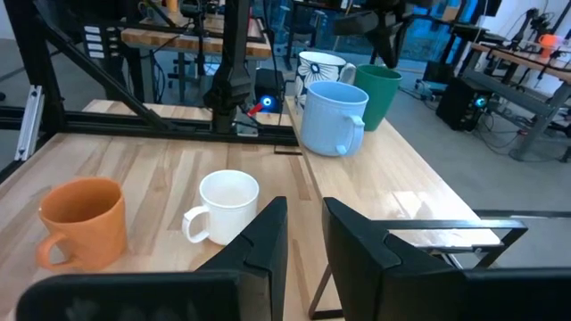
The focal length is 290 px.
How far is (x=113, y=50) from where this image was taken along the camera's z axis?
159.7 cm

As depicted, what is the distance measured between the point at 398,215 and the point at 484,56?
4203 millimetres

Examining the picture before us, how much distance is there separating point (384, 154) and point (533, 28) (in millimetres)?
4153

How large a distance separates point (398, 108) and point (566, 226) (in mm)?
2022

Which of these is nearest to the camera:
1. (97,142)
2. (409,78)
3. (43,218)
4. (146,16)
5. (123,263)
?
(43,218)

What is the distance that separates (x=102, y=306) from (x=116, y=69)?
6.413 feet

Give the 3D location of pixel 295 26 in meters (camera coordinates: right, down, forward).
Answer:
(0.183, -2.023, 4.442)

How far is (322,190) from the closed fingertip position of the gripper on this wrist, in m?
0.254

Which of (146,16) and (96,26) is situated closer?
(96,26)

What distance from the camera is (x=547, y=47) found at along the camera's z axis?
297.7 cm

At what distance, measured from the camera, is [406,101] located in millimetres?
3911

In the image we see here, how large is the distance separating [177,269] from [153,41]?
4.779ft

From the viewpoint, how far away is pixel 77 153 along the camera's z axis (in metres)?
0.582

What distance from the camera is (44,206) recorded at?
337 millimetres

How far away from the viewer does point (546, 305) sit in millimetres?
36

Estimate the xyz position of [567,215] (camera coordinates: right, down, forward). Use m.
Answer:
(2.118, 0.430, 2.140)

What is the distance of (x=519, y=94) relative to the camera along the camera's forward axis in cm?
286.6

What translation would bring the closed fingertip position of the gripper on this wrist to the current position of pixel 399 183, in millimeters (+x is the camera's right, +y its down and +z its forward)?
(148, 16, 287)

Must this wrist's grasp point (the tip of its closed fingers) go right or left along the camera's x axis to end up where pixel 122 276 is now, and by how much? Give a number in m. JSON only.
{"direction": "left", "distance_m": 0.030}

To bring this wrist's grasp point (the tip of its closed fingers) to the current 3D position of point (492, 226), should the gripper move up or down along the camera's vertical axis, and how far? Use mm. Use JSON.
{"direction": "down", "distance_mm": 57}

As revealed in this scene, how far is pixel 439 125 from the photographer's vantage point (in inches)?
130.64

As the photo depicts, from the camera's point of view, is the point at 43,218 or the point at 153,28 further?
the point at 153,28

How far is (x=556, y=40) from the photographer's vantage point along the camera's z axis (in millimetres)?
2996

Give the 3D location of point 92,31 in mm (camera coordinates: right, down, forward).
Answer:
(-1027, -677, 1537)

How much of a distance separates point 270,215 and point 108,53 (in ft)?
6.243

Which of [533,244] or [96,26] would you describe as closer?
[96,26]

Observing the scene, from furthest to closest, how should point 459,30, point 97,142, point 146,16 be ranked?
1. point 459,30
2. point 146,16
3. point 97,142
